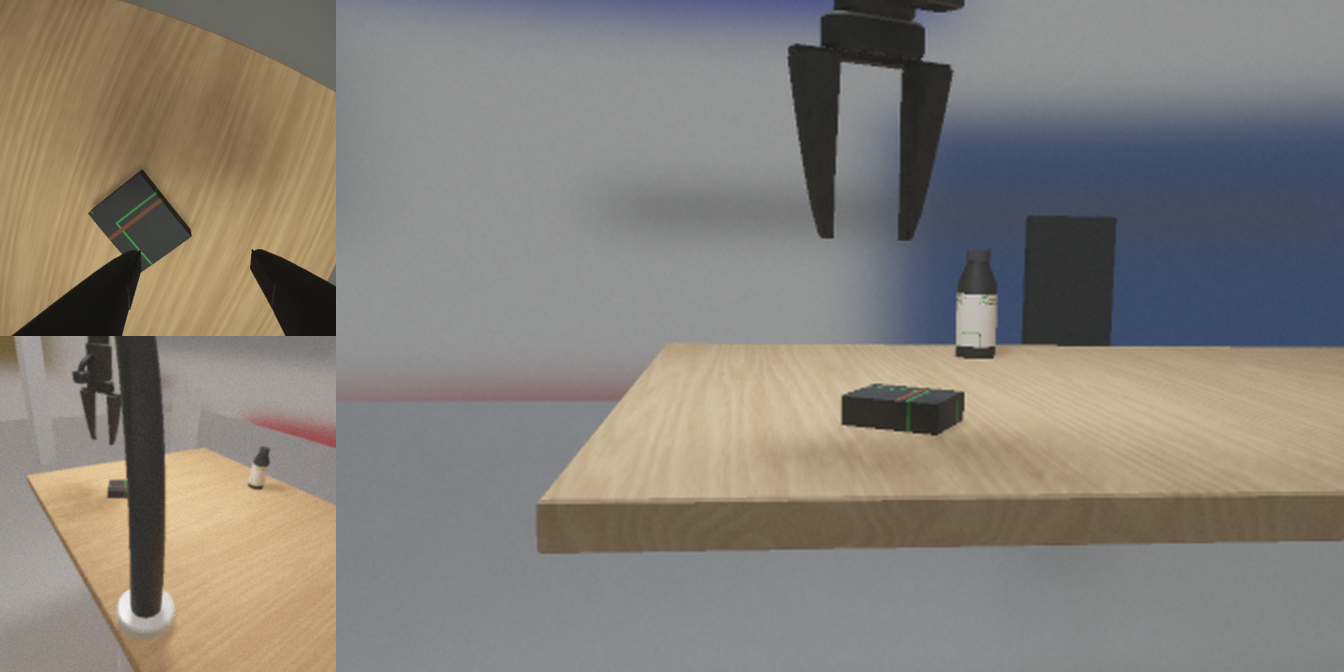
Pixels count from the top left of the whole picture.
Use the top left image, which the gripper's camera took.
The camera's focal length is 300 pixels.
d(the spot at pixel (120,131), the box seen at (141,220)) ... 8.9 cm.
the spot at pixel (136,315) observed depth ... 30.8 cm.
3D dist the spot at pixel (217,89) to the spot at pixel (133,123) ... 9.0 cm.
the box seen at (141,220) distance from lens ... 27.2 cm.
